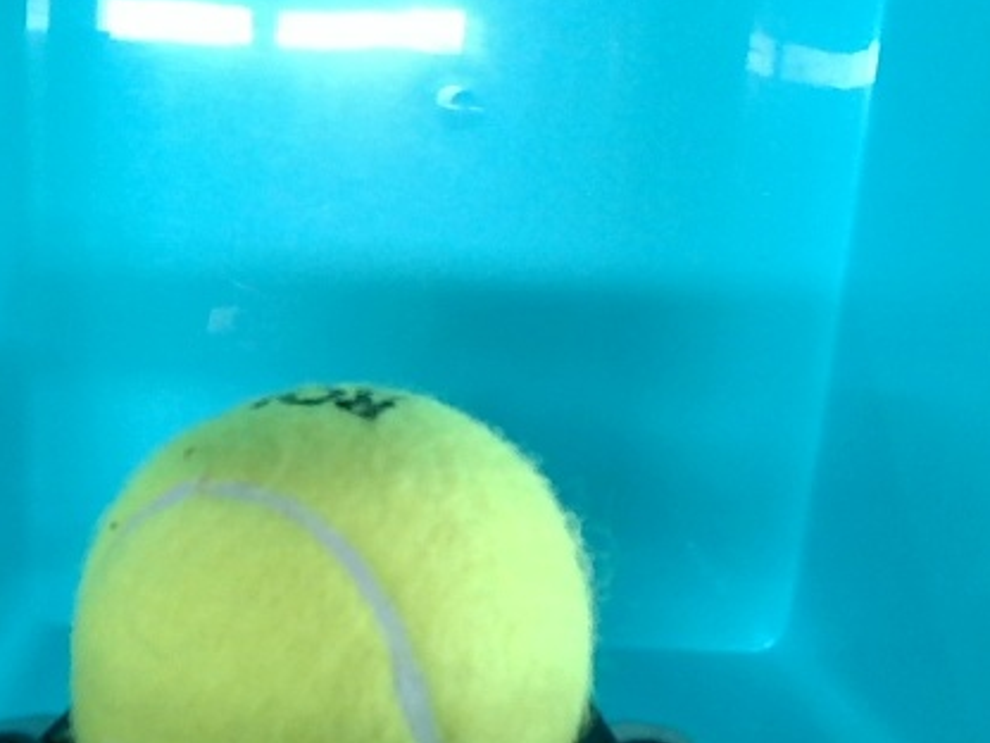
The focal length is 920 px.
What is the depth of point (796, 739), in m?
0.24
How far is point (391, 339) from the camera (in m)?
0.25
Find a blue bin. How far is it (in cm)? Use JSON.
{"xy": [693, 115], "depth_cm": 24.3}
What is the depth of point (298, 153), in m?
0.24
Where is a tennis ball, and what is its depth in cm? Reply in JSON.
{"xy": [334, 608], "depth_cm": 10.2}
